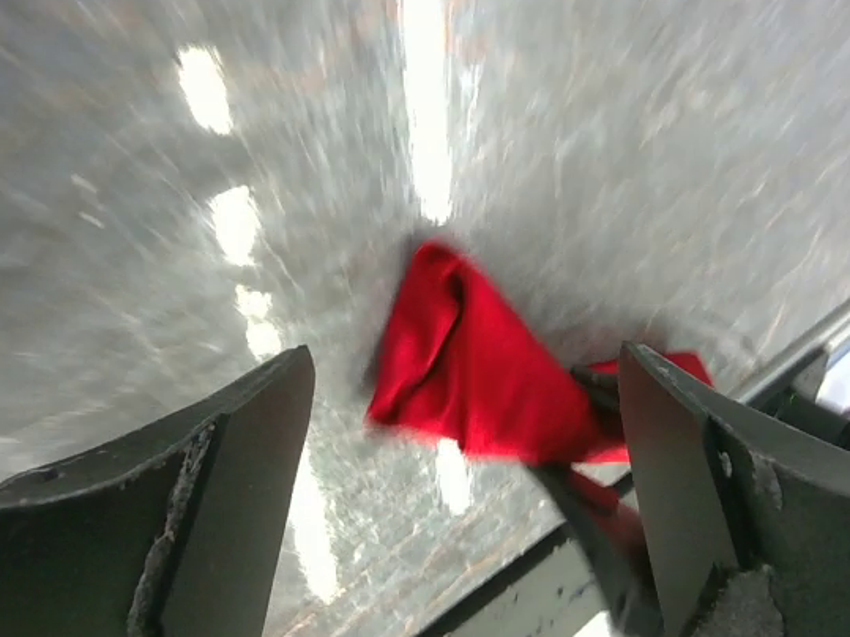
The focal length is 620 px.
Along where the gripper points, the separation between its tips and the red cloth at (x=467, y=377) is 4.2 centimeters.
